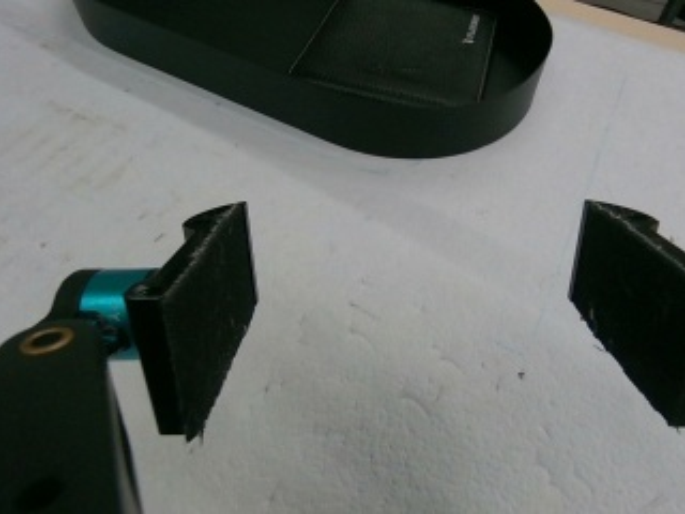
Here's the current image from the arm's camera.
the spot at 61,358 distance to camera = 67 millimeters
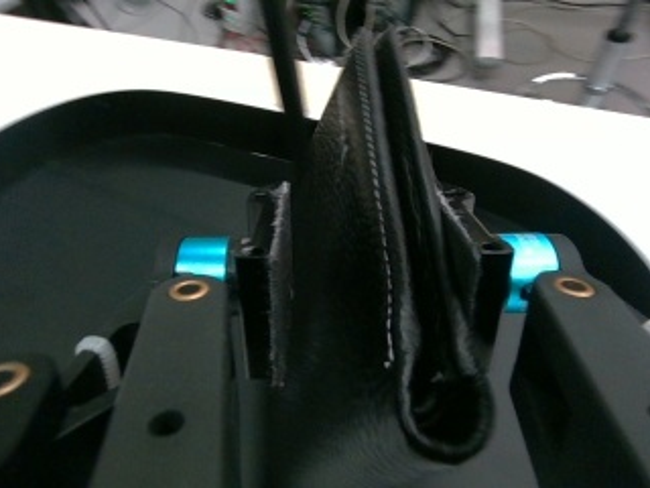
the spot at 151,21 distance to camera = 1532 millimeters
